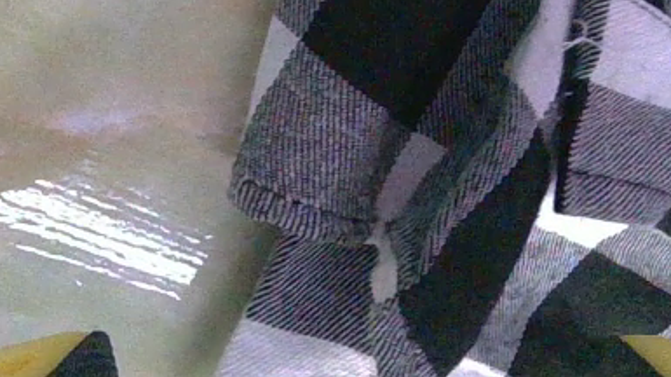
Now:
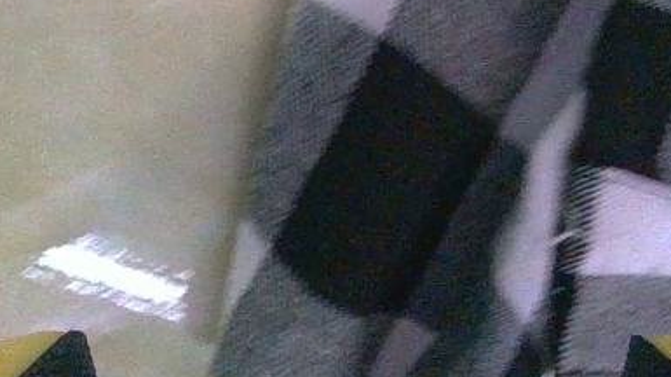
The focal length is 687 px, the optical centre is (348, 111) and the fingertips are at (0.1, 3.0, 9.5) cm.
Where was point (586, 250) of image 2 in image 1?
[597, 58]
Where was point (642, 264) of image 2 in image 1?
[641, 88]
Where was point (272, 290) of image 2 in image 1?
[301, 78]
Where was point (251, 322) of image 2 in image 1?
[280, 108]
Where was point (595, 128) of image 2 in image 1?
out of view
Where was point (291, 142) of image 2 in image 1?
out of view
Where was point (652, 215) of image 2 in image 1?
[655, 37]
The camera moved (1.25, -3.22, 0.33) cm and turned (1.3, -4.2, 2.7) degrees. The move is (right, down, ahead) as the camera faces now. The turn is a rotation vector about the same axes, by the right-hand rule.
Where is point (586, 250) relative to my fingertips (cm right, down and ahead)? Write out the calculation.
Match in image 1: (597, 58)
Lens distortion: small
With the camera's turn undone = (597, 58) rotated by (-1.3, 4.2, -2.7) degrees = (653, 59)
Disparity in y = 59 - 250 = -191 px
Pixels from centre = 59 - 111 = -52 px
Depth = (focal length * move down - pixels from centre * move ahead) / disparity = (687 * (-3.22) - (-52) * 0.33) / (-191) = (-2212.14 - (-17.16)) / (-191) = -2194.98 / (-191) = 11.5 cm
Right of the camera = (x - centre x) * depth / focal length = (586 - 348) * 11.5 / 687 = 4.0 cm
Down from the camera = (y - centre y) * depth / focal length = (250 - 111) * 11.5 / 687 = 2.3 cm
Offset = (right, down, depth) - fingertips = (4.0, 2.3, 11.5) - (0.1, 3.0, 9.5) = (3.9, -0.7, 2.0) cm
Between the fingers? no
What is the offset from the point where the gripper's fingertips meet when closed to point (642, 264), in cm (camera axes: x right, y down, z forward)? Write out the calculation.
Match in image 1: (641, 88)
Lens distortion: small
With the camera's turn undone = (641, 88) rotated by (-1.3, 4.2, -2.7) degrees = (701, 88)
Disparity in y = 88 - 264 = -176 px
Pixels from centre = 88 - 111 = -23 px
Depth = (focal length * move down - pixels from centre * move ahead) / disparity = (687 * (-3.22) - (-23) * 0.33) / (-176) = (-2212.14 - (-7.59)) / (-176) = -2204.55 / (-176) = 12.5 cm
Right of the camera = (x - centre x) * depth / focal length = (642 - 348) * 12.5 / 687 = 5.3 cm
Down from the camera = (y - centre y) * depth / focal length = (264 - 111) * 12.5 / 687 = 2.8 cm
Offset = (right, down, depth) - fingertips = (5.3, 2.8, 12.5) - (0.1, 3.0, 9.5) = (5.2, -0.2, 3.0) cm
Between the fingers? no
